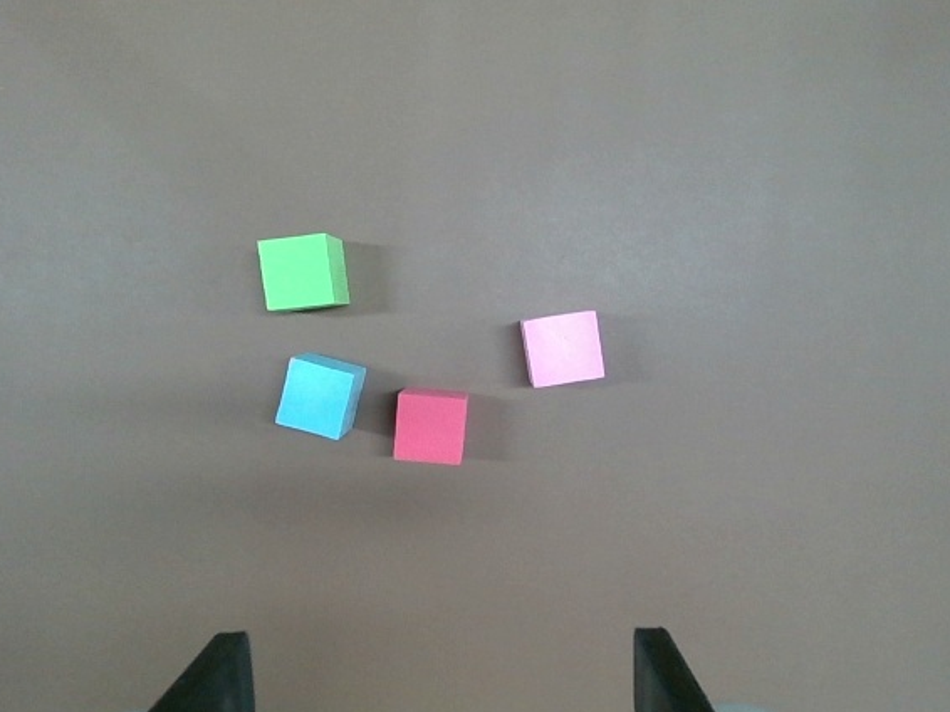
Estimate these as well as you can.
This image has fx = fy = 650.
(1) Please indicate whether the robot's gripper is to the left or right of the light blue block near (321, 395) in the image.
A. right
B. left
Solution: A.
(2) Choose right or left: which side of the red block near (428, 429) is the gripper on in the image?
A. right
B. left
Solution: A.
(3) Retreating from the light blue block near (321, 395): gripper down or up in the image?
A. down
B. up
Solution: A.
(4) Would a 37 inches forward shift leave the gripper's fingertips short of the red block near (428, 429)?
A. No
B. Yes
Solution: A.
